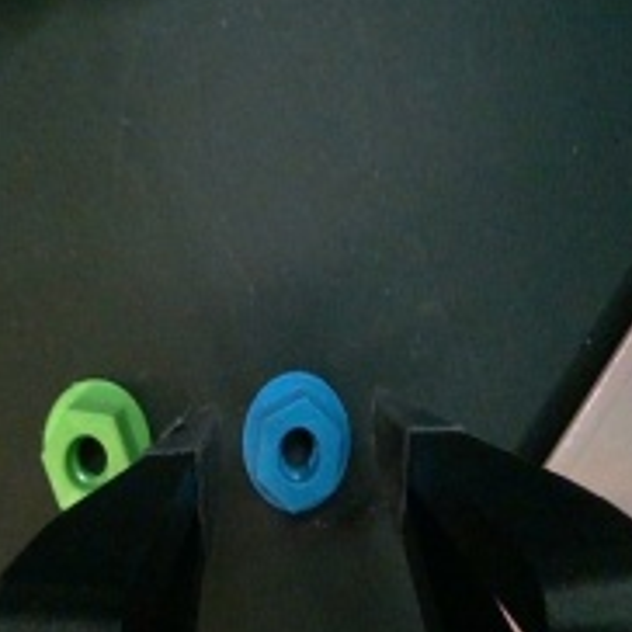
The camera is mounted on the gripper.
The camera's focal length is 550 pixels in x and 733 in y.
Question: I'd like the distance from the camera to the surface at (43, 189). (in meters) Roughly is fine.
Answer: 0.16 m

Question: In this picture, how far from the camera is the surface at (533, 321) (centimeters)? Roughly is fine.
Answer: 17 cm

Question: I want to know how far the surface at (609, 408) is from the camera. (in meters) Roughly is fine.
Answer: 0.17 m

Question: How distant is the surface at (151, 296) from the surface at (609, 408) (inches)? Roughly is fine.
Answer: 6 in

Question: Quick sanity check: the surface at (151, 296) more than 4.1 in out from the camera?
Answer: Yes

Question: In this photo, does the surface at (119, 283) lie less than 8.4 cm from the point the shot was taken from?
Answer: No

